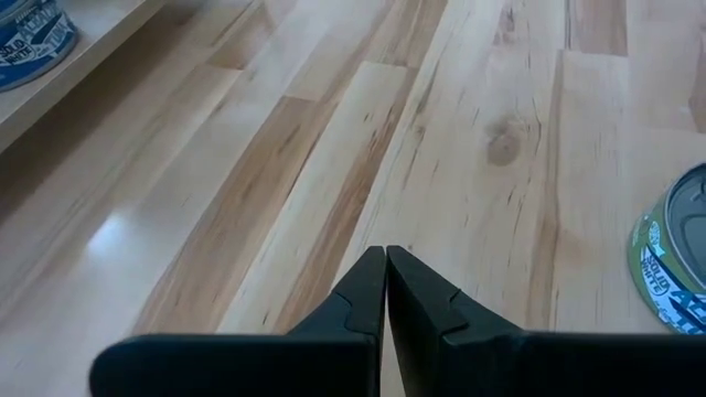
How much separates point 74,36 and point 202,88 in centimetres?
8.3

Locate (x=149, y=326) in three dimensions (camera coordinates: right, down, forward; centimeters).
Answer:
(-10.0, 6.1, 17.3)

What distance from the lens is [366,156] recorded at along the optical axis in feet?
0.709

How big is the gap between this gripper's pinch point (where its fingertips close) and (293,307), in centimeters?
7.9

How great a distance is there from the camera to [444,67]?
253mm

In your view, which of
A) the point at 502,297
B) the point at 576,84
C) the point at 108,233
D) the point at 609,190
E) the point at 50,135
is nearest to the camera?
the point at 502,297

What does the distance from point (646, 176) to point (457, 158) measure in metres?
0.098

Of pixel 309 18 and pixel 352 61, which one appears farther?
pixel 309 18

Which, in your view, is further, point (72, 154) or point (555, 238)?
point (72, 154)

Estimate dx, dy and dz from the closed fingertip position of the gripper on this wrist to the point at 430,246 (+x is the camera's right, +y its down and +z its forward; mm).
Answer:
(28, 3, 70)

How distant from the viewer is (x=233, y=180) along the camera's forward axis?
0.218 m

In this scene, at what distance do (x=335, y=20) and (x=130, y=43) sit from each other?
185mm

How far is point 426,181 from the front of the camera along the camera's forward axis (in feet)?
0.662

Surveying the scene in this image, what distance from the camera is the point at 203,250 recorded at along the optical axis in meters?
0.193

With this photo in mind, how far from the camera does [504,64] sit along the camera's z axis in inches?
9.76

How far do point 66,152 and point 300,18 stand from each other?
0.683ft

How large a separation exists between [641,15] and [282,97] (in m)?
0.271

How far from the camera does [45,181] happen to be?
0.768ft

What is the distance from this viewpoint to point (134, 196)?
0.219 metres

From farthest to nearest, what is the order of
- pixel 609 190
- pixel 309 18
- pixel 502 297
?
pixel 309 18 > pixel 609 190 > pixel 502 297

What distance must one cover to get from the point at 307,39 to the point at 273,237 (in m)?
0.181

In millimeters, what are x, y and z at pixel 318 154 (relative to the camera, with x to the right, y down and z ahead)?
(-23, -29, 221)

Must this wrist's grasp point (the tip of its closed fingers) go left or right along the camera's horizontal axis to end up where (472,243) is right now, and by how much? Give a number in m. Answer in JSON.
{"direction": "right", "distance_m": 0.048}

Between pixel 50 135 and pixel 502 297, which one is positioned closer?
pixel 502 297

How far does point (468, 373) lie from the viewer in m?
0.050

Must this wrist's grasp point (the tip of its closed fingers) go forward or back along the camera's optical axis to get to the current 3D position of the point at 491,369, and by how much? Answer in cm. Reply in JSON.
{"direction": "back", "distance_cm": 6.6}

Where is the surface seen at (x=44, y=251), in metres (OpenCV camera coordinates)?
(-0.179, 0.029, 0.203)
